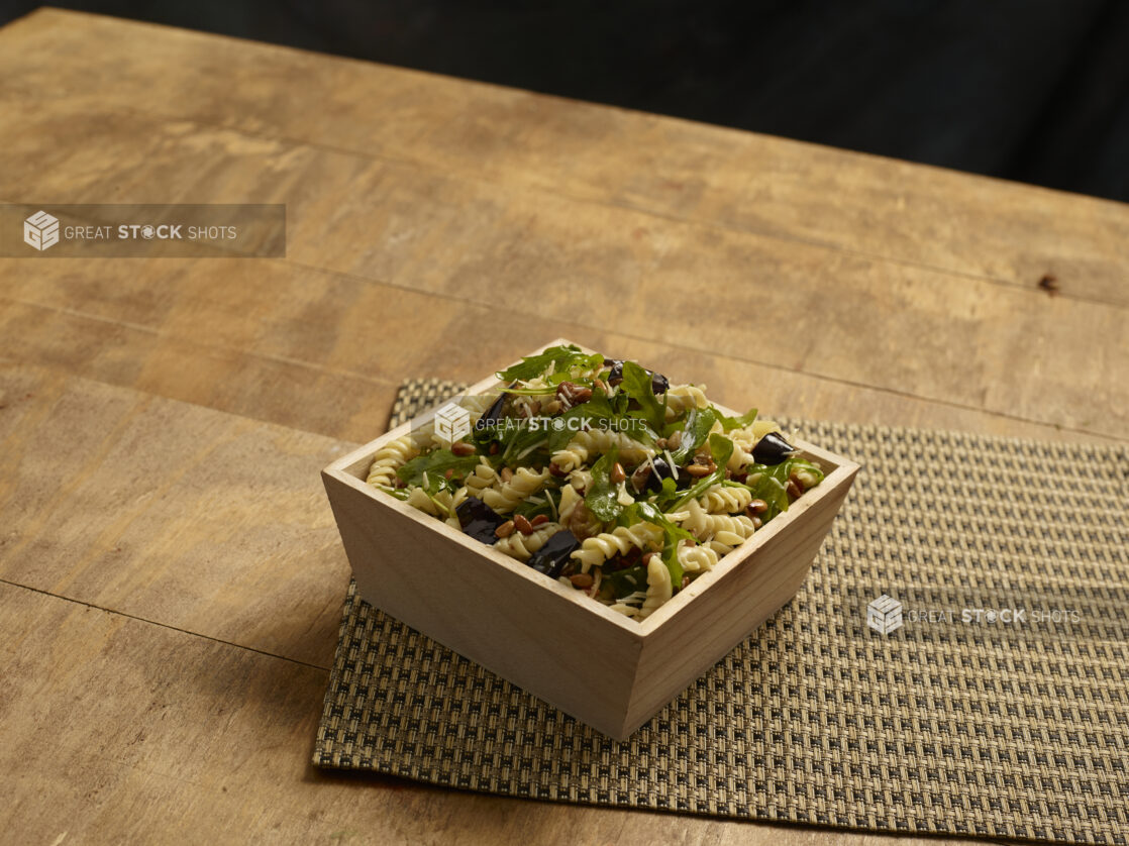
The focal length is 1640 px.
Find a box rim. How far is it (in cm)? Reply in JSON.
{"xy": [556, 587], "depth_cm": 76.2}
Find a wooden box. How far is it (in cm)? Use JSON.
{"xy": [561, 615], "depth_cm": 76.5}
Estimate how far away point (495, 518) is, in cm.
79.9
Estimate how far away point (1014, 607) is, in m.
0.920
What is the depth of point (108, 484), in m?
0.962
